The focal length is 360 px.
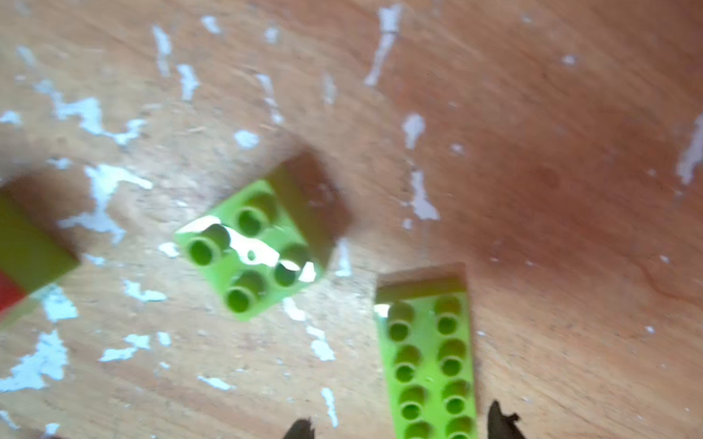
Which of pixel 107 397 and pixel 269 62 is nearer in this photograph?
pixel 269 62

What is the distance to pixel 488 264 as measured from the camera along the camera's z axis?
4.82 inches

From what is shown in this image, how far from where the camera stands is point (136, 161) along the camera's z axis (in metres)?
0.126

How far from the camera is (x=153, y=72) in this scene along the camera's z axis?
11.7 cm

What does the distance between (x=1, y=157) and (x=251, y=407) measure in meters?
0.113

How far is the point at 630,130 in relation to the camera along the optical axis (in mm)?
104

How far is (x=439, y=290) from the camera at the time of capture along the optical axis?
0.120 m

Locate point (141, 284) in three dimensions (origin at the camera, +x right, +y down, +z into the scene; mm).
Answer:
(-72, 22, 139)

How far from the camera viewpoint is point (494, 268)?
0.123 meters

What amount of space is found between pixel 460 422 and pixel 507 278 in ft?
0.180

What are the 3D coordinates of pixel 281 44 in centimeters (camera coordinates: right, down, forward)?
(-1.9, -4.6, 11.0)

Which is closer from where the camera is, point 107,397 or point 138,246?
point 138,246

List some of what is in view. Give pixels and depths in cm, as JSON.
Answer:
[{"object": "long lime-green studded brick", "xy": [428, 369], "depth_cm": 12.6}, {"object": "square lime-green studded brick", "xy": [254, 246], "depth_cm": 10.8}]

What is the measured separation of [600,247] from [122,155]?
16.0 cm

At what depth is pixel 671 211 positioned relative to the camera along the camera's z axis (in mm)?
109

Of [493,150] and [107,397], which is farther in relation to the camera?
[107,397]

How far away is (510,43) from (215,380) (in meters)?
0.152

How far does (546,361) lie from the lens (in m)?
0.132
